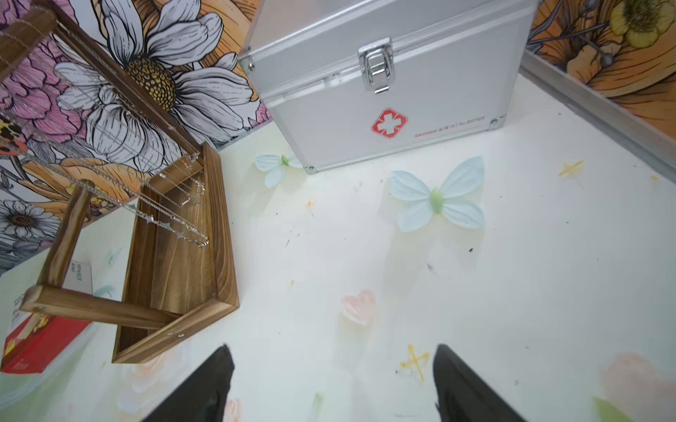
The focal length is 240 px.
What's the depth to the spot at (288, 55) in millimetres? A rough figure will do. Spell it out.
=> Two hundred nineteen millimetres
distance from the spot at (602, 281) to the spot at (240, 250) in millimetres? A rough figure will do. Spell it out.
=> Three hundred seventy-six millimetres
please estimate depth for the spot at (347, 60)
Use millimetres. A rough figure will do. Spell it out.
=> Two hundred twenty millimetres
